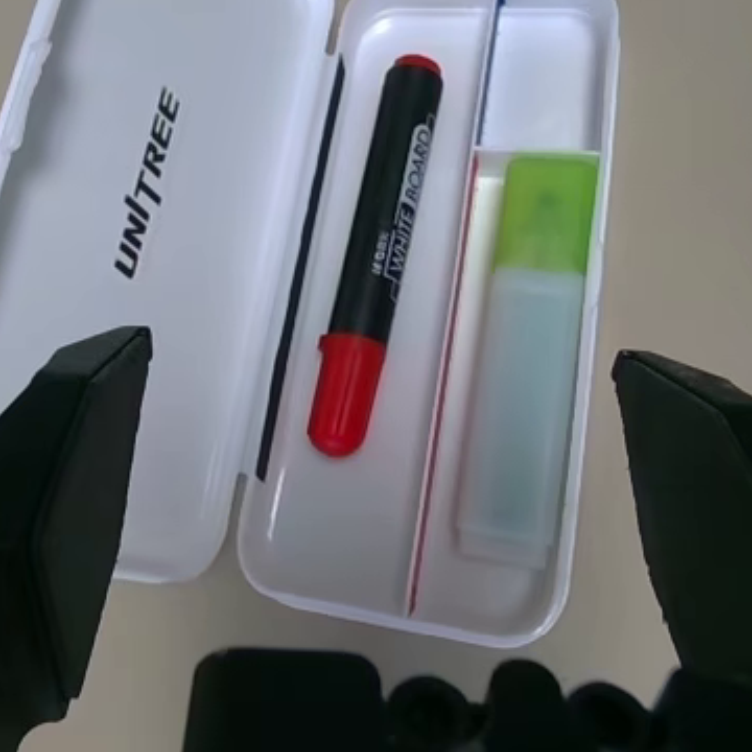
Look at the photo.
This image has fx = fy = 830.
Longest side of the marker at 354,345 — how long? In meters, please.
0.126 m
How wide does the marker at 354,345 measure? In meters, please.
0.017 m
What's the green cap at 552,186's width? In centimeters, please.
2.6 cm
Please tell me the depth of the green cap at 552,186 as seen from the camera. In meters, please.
0.236 m
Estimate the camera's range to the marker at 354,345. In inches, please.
9.1 in
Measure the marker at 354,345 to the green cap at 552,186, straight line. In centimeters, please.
7.3 cm
